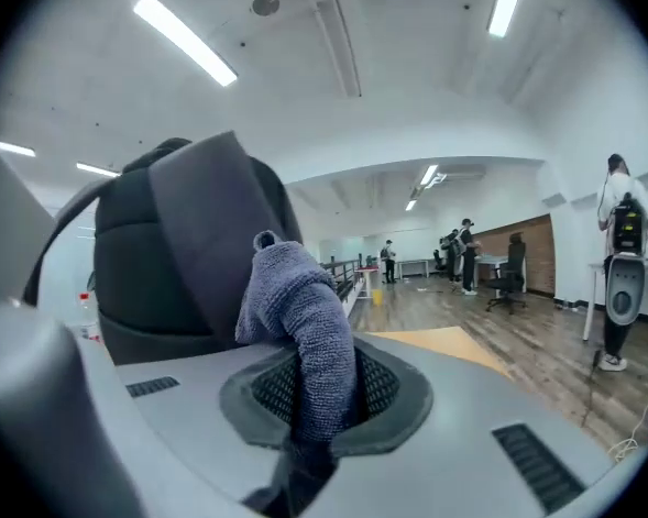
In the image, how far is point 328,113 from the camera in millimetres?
1938

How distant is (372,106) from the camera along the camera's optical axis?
174.7cm

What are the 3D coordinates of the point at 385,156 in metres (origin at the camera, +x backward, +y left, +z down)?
(-1.776, -0.760, -1.267)

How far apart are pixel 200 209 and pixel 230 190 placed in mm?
26

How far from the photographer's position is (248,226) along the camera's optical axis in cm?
10.8

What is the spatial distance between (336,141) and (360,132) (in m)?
0.349

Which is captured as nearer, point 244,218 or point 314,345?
point 314,345

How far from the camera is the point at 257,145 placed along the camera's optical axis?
2308mm

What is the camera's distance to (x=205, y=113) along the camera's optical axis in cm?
182.8

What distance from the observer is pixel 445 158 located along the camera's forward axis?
1.573 metres

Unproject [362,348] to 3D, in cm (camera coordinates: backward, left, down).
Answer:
(-8.3, -2.0, 4.8)

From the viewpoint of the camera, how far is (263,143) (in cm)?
227.7

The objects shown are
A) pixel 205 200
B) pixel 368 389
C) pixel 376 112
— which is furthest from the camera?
pixel 376 112

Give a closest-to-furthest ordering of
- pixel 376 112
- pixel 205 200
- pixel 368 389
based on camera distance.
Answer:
pixel 368 389 < pixel 205 200 < pixel 376 112

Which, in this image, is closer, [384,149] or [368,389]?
[368,389]

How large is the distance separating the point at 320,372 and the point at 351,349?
0.019 metres

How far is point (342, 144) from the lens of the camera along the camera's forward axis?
1.934 meters

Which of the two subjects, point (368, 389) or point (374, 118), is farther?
point (374, 118)

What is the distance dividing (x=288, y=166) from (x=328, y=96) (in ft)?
4.263

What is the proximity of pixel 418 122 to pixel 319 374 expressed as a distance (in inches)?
105.44

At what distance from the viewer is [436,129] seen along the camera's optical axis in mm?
1529

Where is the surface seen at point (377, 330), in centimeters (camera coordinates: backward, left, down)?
(-217.5, -74.3, 100.6)

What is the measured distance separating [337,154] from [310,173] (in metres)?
0.435
